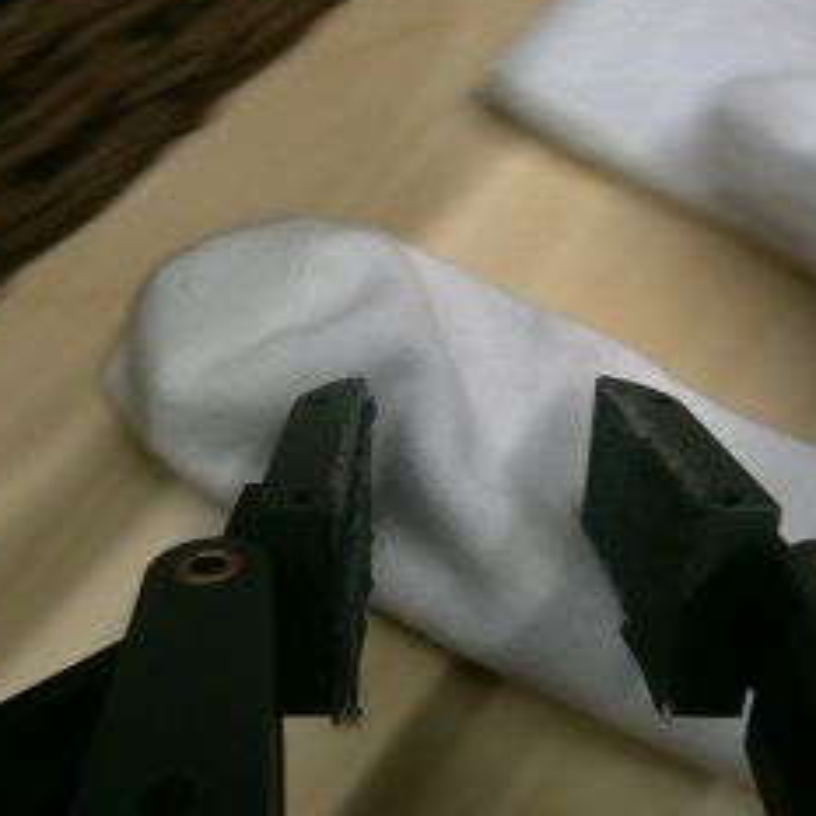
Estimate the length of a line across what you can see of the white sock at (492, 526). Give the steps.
Actual size ≈ 4.9 cm
Edges: (435, 640), (590, 334)
Size in pixels = √((590 − 435)² + (640 − 334)²) = 343 px
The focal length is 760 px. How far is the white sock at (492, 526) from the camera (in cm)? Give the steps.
Depth = focal length × actual size / size in pixels = 760 × 4.9 / 343 = 10.9 cm
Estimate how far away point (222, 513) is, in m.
0.099
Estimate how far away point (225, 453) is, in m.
0.101
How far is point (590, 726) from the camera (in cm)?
9.7
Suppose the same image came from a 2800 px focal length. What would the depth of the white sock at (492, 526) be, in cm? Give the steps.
Depth = focal length × actual size / size in pixels = 2800 × 4.9 / 343 = 40.0 cm
